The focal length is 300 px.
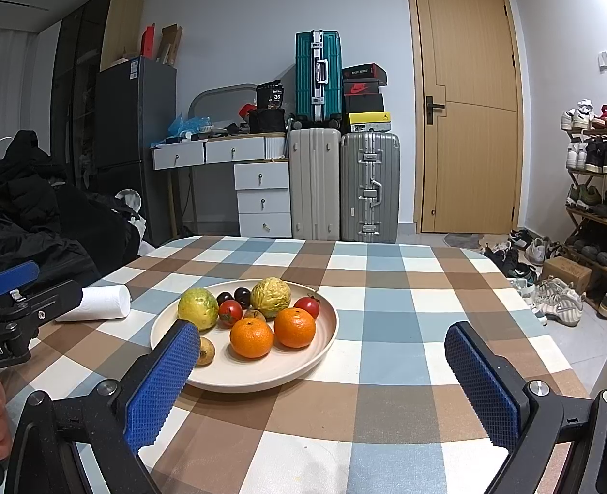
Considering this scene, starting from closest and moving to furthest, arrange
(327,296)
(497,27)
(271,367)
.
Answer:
1. (271,367)
2. (327,296)
3. (497,27)

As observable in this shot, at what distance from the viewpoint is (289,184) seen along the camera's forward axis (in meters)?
1.799

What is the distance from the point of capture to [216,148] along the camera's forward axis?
1776 mm

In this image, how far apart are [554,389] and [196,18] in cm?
302.9

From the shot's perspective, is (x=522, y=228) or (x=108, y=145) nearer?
(x=108, y=145)

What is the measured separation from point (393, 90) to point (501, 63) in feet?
3.481

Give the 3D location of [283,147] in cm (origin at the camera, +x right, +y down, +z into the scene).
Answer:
(-13.0, -61.5, 177.6)

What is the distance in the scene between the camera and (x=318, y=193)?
177.8 centimetres

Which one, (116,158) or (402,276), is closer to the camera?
(402,276)

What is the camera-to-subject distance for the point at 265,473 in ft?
0.503

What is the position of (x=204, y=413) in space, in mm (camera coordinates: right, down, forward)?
(-83, 135, 205)

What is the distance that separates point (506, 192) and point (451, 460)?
8.483 feet

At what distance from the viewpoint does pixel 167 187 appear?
2.155 meters

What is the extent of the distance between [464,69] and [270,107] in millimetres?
1589

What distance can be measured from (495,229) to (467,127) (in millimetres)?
914

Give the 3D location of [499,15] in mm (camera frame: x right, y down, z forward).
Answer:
(1680, -2040, 1555)

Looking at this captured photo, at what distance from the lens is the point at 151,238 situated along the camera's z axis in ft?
6.618

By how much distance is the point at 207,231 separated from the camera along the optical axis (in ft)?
7.845

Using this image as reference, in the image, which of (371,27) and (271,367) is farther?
(371,27)

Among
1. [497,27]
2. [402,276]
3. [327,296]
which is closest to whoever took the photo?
[327,296]

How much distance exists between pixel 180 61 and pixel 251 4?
787mm

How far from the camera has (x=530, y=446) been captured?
3.7 cm

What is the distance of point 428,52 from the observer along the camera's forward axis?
1818 mm
